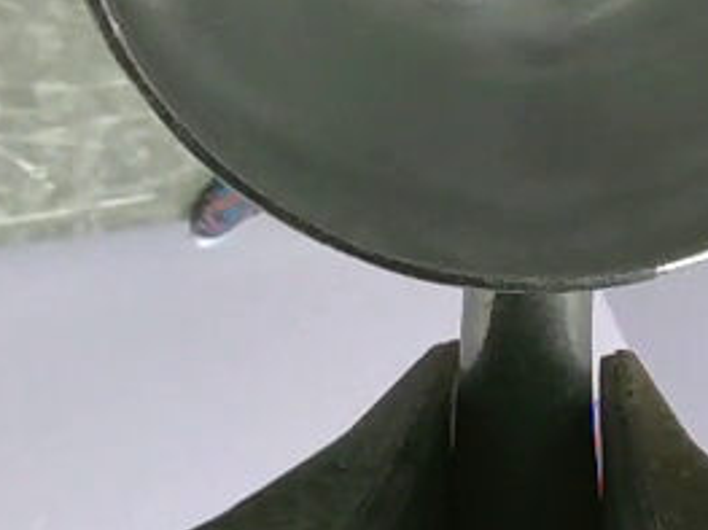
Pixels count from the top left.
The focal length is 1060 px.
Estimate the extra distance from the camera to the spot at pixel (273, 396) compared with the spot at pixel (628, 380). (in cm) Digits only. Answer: 56.1
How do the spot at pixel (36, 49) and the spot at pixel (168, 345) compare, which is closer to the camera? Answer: spot at pixel (36, 49)
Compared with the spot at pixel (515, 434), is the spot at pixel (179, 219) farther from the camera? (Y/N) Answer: Y
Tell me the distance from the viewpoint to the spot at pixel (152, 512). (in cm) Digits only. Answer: 61.2
